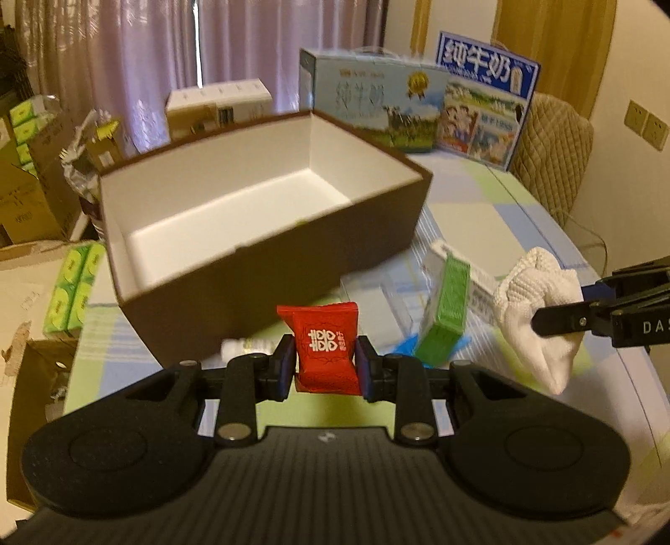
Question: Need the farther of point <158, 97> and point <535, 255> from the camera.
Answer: Point <158, 97>.

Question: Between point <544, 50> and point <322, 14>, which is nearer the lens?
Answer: Point <544, 50>.

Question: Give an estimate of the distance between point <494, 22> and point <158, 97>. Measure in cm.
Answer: 143.8 centimetres.

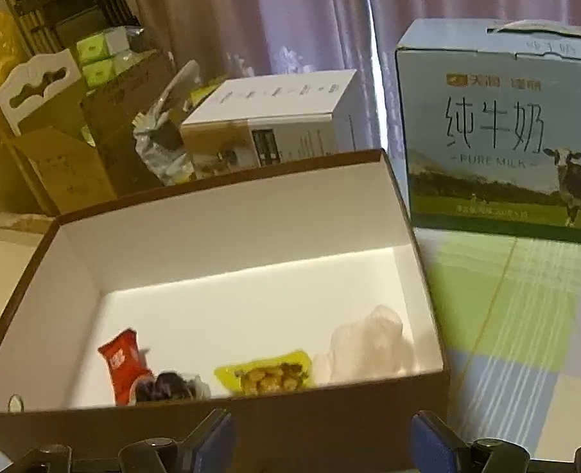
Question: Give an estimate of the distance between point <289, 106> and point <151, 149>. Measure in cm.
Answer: 73.4 centimetres.

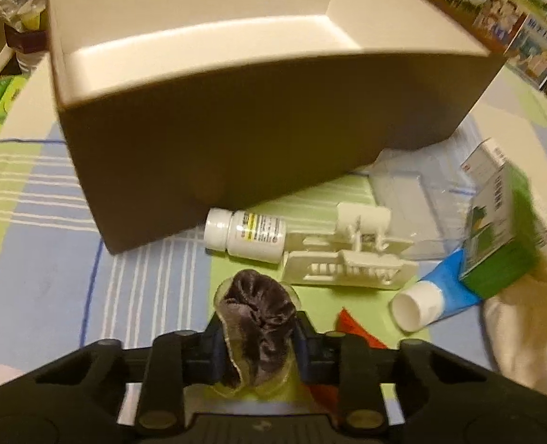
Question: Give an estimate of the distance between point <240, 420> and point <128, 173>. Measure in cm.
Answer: 12.6 centimetres.

